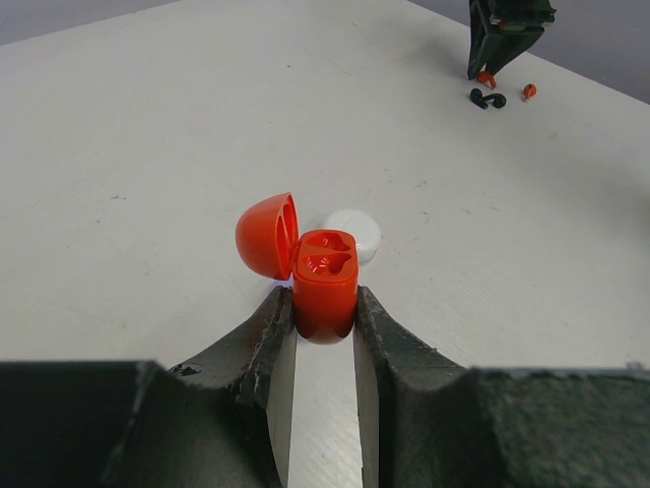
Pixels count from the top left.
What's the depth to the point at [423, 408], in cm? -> 4
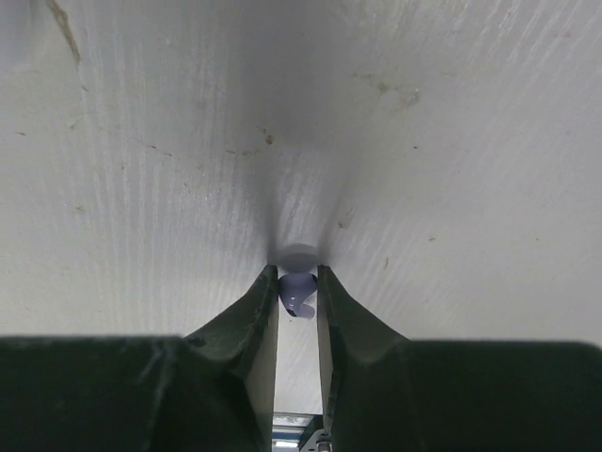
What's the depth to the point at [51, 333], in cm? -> 18
